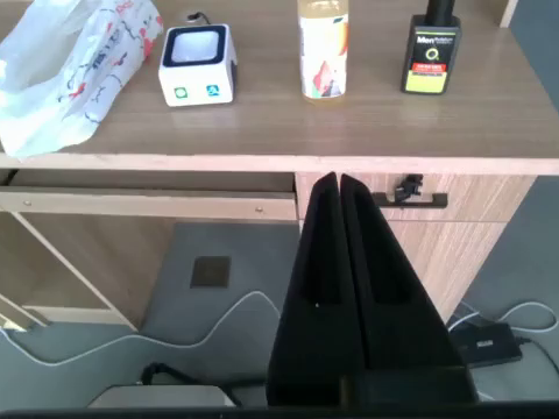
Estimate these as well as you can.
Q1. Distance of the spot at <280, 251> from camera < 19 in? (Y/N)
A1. N.

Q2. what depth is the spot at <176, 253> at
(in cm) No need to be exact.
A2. The camera is 117 cm from the spot at <176, 253>.

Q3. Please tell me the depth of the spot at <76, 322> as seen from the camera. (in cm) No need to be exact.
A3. I'd say 107 cm.

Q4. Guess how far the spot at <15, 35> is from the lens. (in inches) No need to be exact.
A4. Somewhere near 21 in.

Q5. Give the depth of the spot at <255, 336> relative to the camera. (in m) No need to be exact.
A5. Close to 1.01 m.

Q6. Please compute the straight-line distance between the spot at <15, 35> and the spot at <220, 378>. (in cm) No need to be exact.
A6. Around 82 cm.

